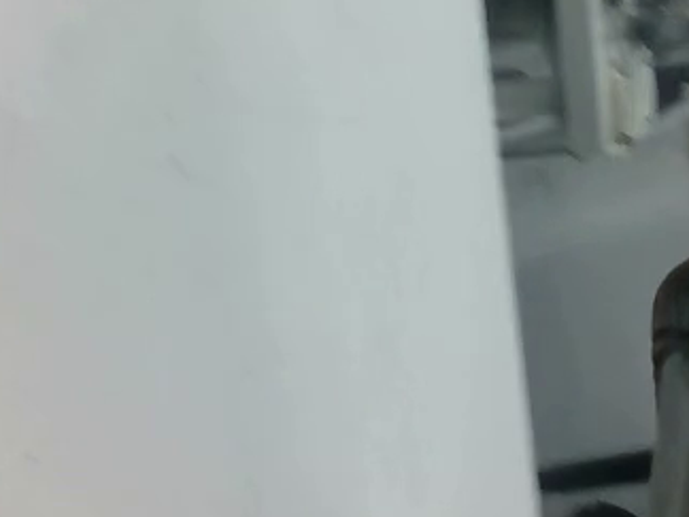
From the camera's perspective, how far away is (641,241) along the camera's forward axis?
261.4 cm

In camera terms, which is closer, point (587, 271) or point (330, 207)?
point (330, 207)

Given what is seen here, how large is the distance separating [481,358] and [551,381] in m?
2.109

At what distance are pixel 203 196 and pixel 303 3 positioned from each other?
114 millimetres

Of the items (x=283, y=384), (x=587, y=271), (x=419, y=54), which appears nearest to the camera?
(x=283, y=384)

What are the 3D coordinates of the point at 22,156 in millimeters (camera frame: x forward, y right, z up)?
(307, -76, 24)

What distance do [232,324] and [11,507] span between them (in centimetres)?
11.9

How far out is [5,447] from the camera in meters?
0.294

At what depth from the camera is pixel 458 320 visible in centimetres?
62.1

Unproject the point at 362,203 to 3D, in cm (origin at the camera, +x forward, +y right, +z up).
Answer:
(51.4, 0.7, 2.2)

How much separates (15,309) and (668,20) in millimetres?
1178

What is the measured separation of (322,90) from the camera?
1.582ft

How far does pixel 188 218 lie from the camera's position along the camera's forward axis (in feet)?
1.247

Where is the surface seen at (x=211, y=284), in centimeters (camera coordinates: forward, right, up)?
(39.1, -4.0, -0.8)

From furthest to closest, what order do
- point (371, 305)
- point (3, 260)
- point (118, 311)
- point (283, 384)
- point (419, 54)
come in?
point (419, 54)
point (371, 305)
point (283, 384)
point (118, 311)
point (3, 260)

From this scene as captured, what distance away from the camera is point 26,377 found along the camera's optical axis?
303mm

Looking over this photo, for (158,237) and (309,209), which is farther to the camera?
(309,209)

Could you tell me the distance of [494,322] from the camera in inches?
26.80

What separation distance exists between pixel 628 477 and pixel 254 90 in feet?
5.227

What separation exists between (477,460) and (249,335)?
0.828ft

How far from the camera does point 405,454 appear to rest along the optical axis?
1.766ft

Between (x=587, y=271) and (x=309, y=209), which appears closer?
(x=309, y=209)

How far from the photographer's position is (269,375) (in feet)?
1.388
